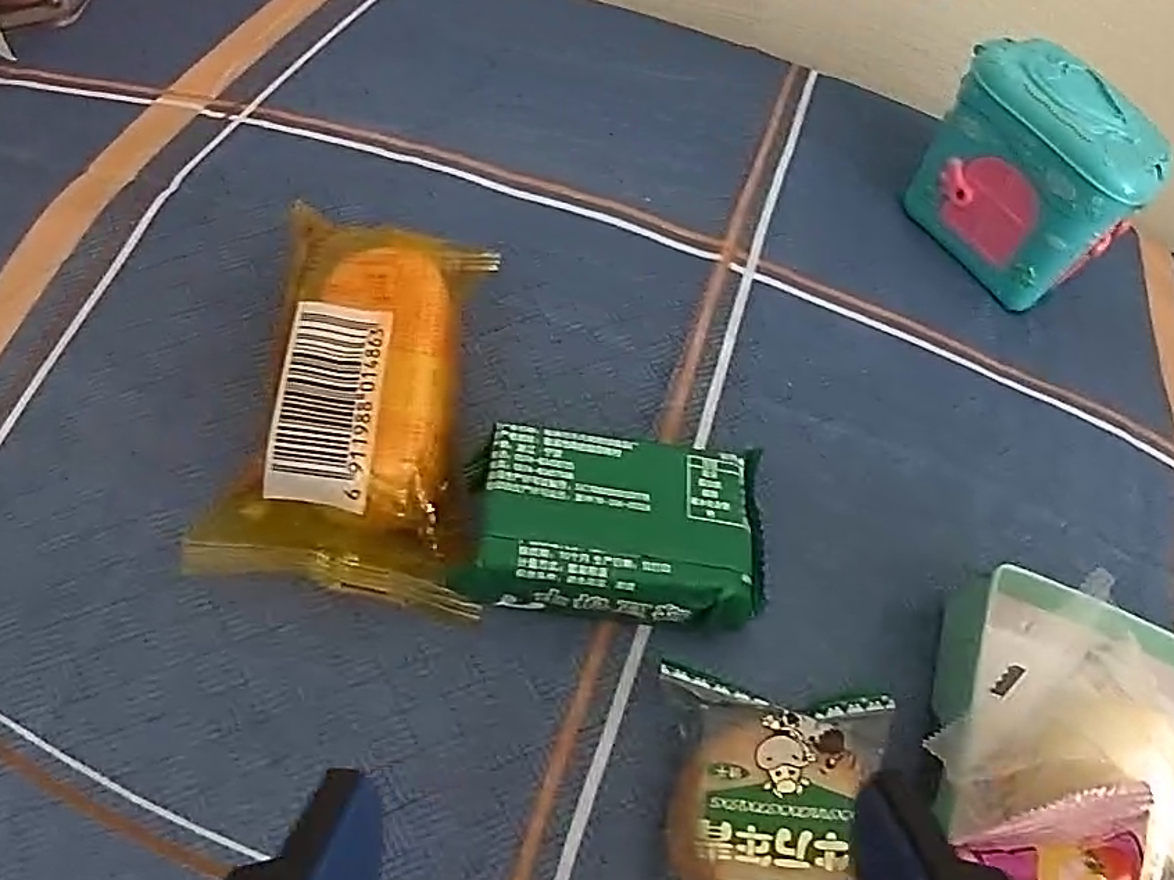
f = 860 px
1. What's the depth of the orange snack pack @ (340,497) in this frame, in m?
0.19 m.
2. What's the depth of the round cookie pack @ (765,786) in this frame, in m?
0.20 m.
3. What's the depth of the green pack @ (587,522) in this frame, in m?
0.21 m.
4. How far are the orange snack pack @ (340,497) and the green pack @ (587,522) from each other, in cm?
6 cm.
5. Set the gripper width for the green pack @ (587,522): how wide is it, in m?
0.05 m.
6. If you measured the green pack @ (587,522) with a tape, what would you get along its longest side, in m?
0.07 m.
